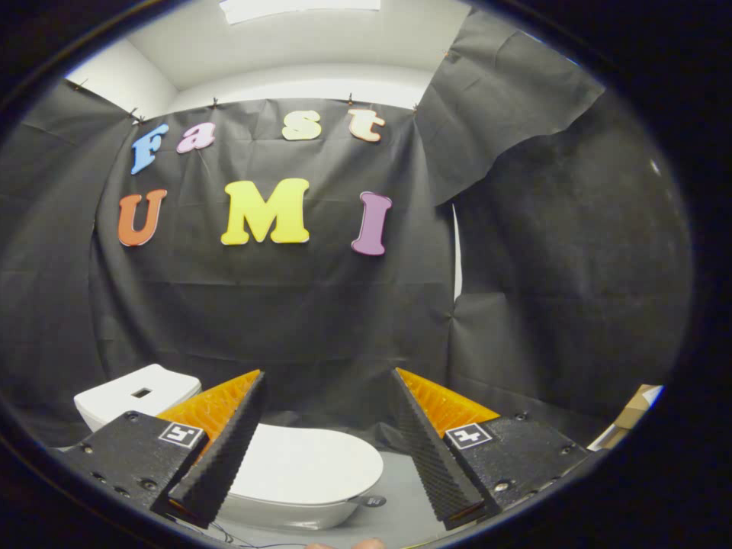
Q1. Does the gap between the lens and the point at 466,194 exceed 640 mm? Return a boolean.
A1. true

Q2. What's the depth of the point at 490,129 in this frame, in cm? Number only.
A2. 52

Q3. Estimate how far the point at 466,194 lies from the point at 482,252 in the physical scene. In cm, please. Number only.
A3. 26

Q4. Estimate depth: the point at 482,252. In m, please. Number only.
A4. 0.82

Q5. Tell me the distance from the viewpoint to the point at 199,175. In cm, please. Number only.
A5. 88

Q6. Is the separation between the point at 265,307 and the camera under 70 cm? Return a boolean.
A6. false

